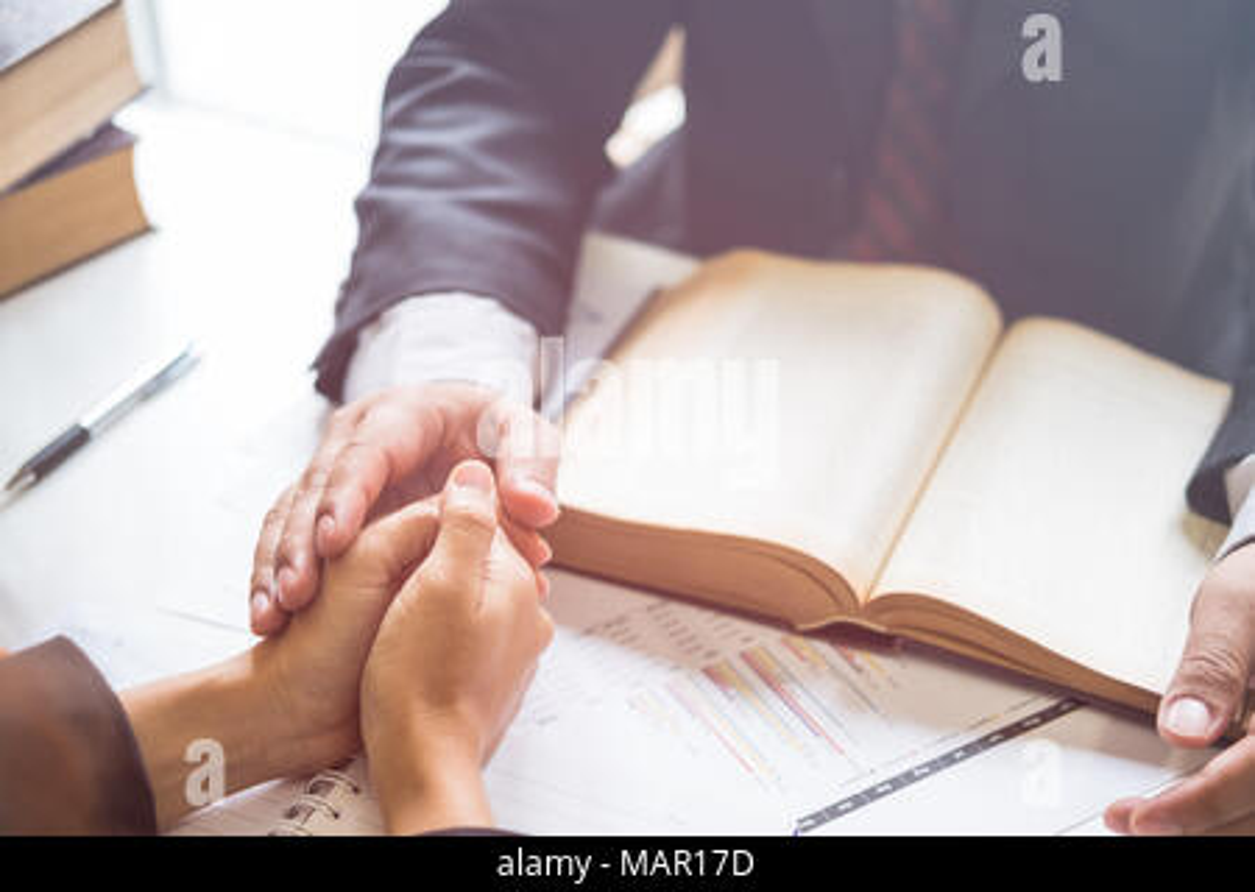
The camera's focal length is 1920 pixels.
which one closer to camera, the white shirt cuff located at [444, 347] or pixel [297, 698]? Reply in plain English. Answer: Between pixel [297, 698] and the white shirt cuff located at [444, 347], the nearer to the camera turns out to be pixel [297, 698].
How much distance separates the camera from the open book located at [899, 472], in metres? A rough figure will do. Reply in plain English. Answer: In this image, the depth of the open book located at [899, 472] is roughly 0.92 metres.
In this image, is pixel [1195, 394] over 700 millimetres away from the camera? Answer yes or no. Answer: Yes.
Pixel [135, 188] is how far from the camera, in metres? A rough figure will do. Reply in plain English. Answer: Measured from the camera, pixel [135, 188] is 1.01 metres away.
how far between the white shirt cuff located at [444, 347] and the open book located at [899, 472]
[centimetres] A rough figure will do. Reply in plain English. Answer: In the real scene, the white shirt cuff located at [444, 347] and the open book located at [899, 472] are separated by 23 centimetres, point to point.
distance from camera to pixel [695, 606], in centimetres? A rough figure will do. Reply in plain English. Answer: Relative to the camera, pixel [695, 606] sits at a depth of 90 centimetres.
